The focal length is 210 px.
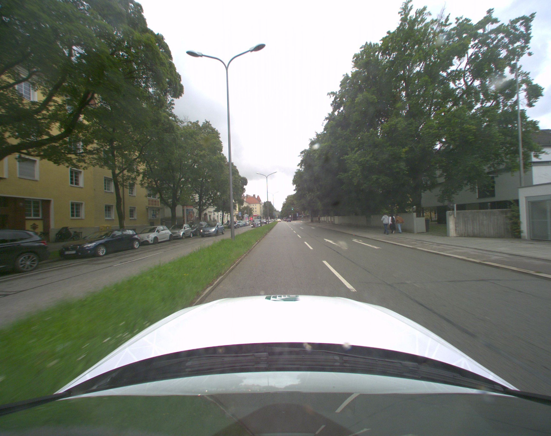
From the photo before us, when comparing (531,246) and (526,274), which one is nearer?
(526,274)

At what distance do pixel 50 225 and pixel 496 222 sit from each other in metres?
33.1

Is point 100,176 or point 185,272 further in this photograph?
point 100,176

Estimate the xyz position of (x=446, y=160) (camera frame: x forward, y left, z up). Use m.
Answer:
(15.13, -12.26, 4.08)

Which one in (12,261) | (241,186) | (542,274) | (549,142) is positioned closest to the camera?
(542,274)

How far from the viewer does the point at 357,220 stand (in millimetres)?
28480

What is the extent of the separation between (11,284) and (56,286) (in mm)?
1869

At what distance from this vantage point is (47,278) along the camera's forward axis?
6.61 meters

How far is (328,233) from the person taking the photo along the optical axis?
2037 cm

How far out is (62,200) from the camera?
60.5 ft

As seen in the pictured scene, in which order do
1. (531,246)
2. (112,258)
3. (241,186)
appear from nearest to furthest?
(531,246) → (112,258) → (241,186)

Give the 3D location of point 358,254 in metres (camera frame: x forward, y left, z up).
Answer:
(8.40, -3.23, -1.53)

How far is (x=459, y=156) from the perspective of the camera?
14.7m

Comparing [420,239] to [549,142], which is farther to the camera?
[549,142]

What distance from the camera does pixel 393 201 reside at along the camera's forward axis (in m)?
18.4

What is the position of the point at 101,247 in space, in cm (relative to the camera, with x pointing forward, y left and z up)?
(1099, 949, -161)

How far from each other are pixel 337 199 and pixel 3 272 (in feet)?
114

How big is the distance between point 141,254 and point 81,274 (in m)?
4.44

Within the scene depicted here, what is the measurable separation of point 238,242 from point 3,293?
6.63 m

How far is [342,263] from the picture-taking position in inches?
267

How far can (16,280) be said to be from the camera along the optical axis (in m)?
6.72

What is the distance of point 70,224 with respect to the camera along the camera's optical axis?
19102 millimetres

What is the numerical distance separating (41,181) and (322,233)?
80.0 ft
